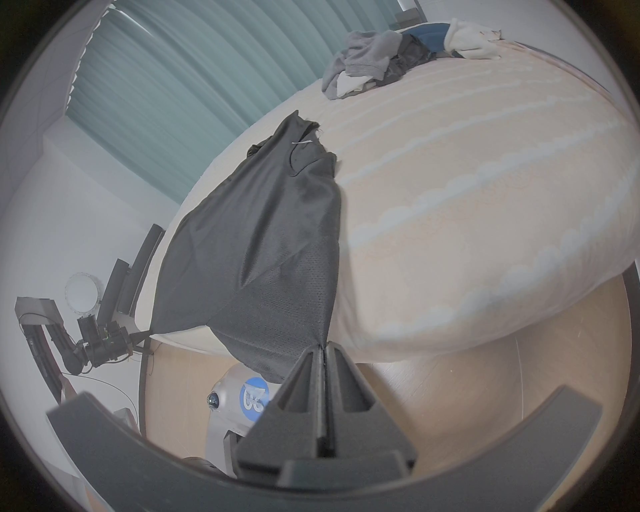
The z-distance from the camera to the point at (x=352, y=142) is 20 cm.
The depth of the point at (x=242, y=405) is 28 cm.
The distance from the camera to the point at (x=234, y=237) comes out to 23 cm.
When the point at (x=458, y=312) and the point at (x=328, y=236) are compared by distance to the camera, the closer is the point at (x=458, y=312).
In the real scene, the point at (x=217, y=144) and the point at (x=242, y=405) are separated by 217 cm, point to point.
